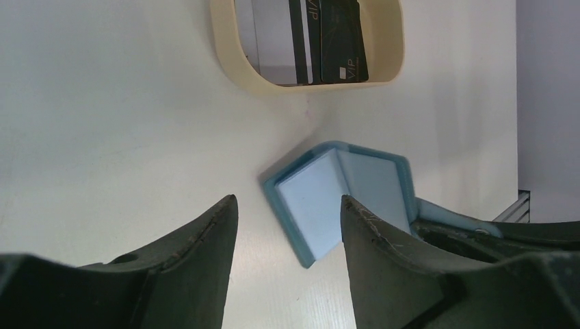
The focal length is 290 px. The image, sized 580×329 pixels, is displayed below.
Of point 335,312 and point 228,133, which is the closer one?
point 228,133

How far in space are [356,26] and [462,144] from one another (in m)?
0.296

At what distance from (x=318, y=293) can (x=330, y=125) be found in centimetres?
17.4

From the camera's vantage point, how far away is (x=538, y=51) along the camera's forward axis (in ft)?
1.997

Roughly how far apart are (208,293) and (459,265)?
0.244 feet

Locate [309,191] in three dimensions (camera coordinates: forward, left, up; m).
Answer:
(0.272, -0.017, -0.024)

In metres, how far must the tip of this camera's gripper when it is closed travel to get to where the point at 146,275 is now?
0.097

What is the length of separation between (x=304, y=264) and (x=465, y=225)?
5.81 inches

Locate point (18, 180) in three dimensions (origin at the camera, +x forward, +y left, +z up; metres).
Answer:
(0.163, 0.153, -0.008)

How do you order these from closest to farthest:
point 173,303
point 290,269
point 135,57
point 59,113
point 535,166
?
point 173,303 < point 59,113 < point 135,57 < point 290,269 < point 535,166

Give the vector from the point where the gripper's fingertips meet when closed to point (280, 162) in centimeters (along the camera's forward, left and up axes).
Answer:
(11.9, 0.8, 2.0)

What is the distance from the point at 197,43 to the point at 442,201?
407 millimetres

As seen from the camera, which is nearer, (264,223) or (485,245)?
(485,245)

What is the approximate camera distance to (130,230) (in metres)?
0.198

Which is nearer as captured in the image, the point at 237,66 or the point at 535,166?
the point at 237,66

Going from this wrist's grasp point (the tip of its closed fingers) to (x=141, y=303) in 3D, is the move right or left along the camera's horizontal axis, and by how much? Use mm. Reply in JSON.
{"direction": "left", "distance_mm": 27}

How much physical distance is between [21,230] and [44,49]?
10.4 centimetres

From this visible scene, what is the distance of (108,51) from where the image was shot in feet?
0.605

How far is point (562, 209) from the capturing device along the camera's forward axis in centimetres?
65.8

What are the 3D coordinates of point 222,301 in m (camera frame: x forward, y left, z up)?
(0.114, 0.027, -0.053)

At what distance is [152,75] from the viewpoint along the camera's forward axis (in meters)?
0.200

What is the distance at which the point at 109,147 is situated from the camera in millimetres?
188

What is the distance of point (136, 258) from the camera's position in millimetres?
73

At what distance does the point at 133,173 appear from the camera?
0.197m

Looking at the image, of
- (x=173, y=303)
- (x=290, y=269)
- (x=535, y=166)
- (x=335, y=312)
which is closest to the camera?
(x=173, y=303)

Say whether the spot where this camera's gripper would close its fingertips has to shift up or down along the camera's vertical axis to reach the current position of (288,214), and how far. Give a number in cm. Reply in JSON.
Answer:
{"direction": "down", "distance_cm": 2.7}

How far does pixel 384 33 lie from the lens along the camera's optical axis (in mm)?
302
